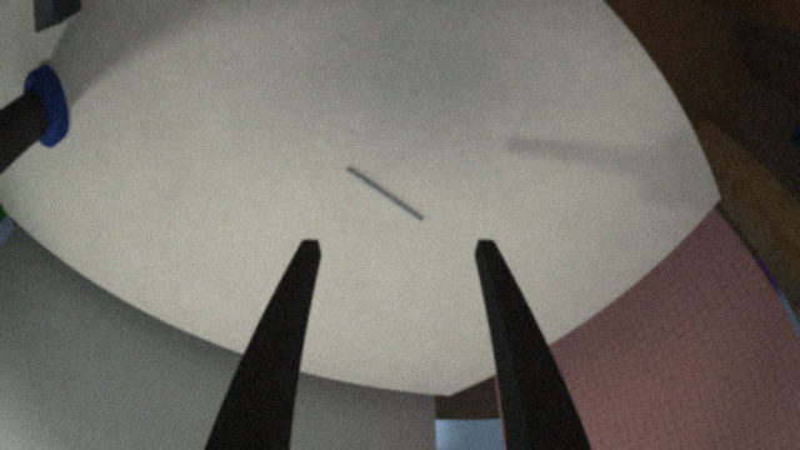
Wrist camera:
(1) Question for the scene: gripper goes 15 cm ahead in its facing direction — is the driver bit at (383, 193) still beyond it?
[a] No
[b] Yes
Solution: [a]
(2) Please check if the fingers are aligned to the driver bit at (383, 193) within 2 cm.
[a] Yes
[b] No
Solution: [b]
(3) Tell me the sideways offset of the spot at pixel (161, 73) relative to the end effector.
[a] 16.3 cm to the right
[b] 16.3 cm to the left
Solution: [b]
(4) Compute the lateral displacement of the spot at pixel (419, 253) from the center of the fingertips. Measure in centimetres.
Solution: 1.8 cm to the right
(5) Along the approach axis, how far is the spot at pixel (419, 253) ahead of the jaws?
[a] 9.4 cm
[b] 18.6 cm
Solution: [a]
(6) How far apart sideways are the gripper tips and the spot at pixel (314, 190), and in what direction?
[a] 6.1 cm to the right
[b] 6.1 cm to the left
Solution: [b]
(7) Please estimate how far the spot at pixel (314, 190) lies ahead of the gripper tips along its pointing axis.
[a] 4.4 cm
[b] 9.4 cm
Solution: [b]
